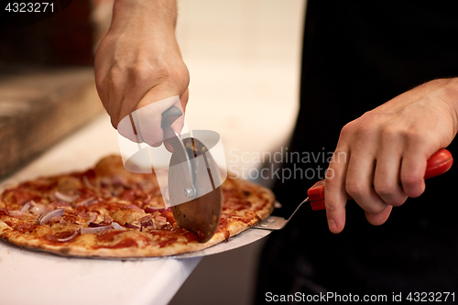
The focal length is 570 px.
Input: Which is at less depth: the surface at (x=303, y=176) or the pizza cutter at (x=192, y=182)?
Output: The pizza cutter at (x=192, y=182).
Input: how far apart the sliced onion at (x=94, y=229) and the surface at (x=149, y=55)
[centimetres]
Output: Straight line: 20.8 centimetres.
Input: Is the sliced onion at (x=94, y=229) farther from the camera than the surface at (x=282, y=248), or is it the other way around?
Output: The surface at (x=282, y=248) is more distant.
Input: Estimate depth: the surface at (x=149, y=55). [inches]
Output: Maybe 26.1 inches.
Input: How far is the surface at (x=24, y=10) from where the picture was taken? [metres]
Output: 0.889 metres from the camera.
